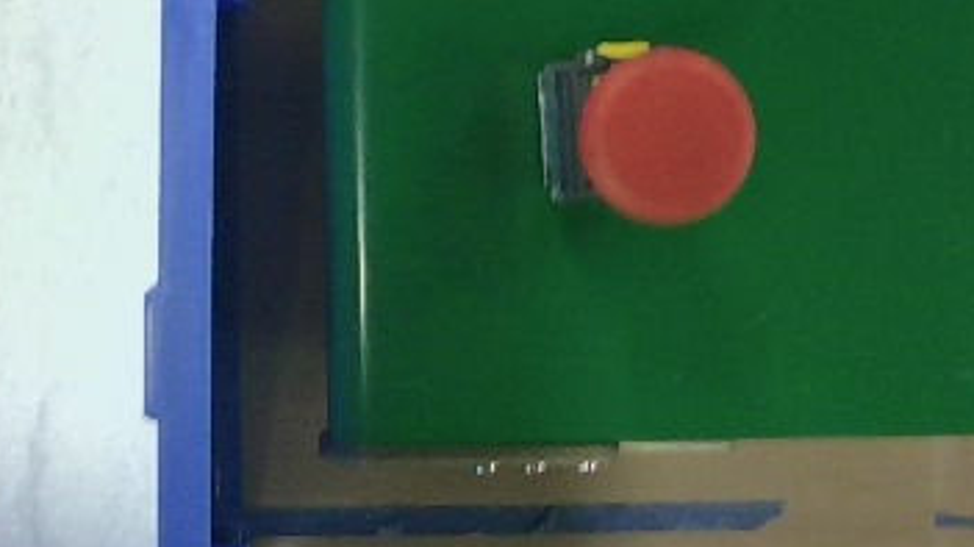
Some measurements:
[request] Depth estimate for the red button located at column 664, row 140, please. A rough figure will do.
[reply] 31cm
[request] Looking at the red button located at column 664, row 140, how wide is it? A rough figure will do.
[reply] 4cm
